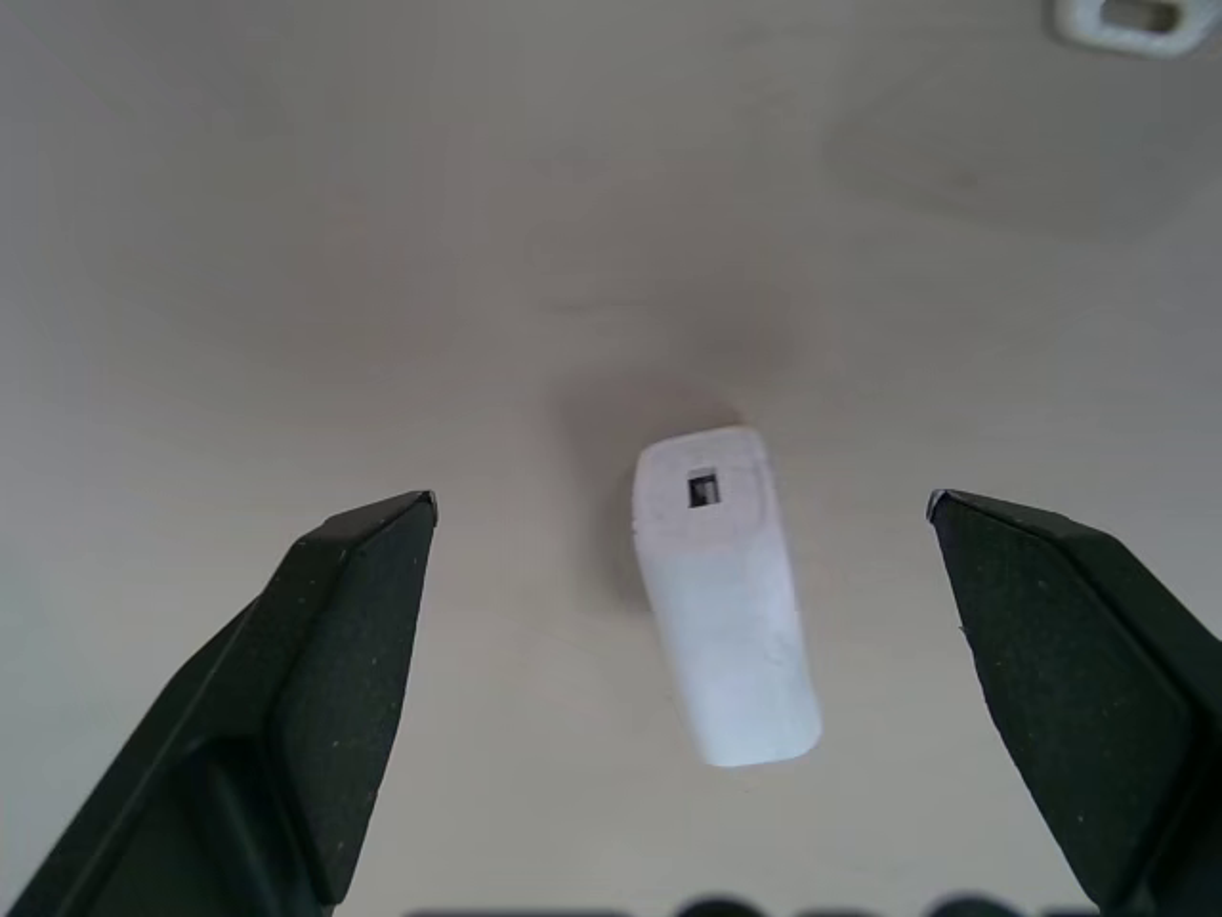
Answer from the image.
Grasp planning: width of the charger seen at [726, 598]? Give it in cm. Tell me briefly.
The charger seen at [726, 598] has a width of 2.3 cm.
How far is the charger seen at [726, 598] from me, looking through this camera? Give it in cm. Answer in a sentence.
In this image, the depth of the charger seen at [726, 598] is roughly 11.6 cm.
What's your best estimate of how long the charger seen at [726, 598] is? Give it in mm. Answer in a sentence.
Based on the photo, the length of the charger seen at [726, 598] is estimated at 60 mm.
